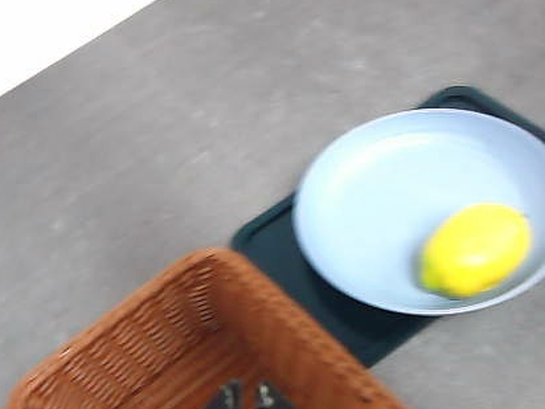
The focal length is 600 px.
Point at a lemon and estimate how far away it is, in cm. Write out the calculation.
Location: (476, 250)
Edge pixels: (435, 290), (515, 210)
Apparent span = √((515 - 435)² + (290 - 210)²) = 113 px
Actual span ≈ 7.6 cm
Distance from the camera = focal length × actual span / apparent span = 600 × 7.6 / 113 = 40.4 cm
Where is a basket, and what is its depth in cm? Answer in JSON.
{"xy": [119, 360], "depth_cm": 43.7}
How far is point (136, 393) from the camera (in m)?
0.449
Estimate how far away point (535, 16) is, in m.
0.585
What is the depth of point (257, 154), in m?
0.565
